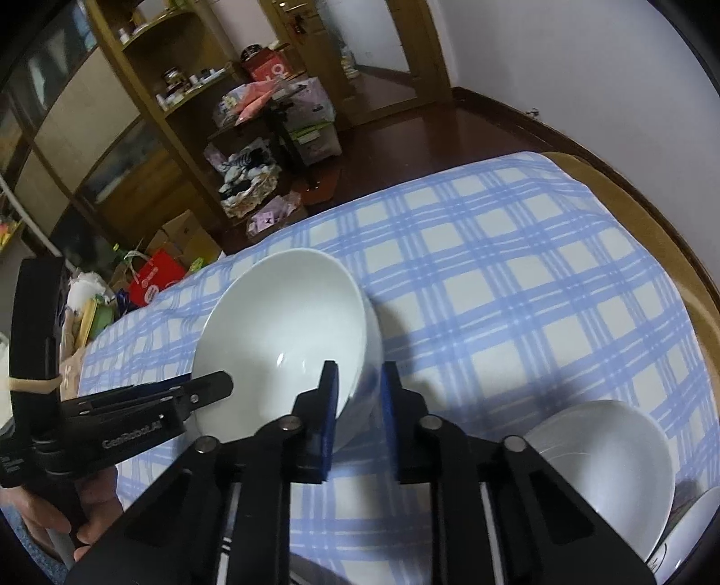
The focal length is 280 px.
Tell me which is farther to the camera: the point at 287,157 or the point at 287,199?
the point at 287,157

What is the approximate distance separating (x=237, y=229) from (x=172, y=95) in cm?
72.0

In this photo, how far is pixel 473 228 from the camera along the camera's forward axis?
209mm

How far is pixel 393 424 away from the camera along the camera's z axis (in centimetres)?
8.1

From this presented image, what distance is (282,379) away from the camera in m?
0.189

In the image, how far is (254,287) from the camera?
0.188m

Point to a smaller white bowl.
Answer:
(598, 467)

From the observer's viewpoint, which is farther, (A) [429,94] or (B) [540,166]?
(A) [429,94]

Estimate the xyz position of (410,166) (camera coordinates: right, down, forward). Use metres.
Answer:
(0.227, -0.581, 1.117)

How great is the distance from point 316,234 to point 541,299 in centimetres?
20.8

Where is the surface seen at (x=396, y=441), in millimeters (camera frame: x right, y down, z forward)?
(11, 42, 73)

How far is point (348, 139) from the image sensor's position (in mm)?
1478

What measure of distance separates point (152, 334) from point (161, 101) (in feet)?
3.597

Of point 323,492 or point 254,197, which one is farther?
point 254,197

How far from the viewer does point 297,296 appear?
0.623ft

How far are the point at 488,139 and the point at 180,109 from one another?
4.811ft

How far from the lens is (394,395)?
3.75 inches

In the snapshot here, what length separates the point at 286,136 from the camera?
3.218ft
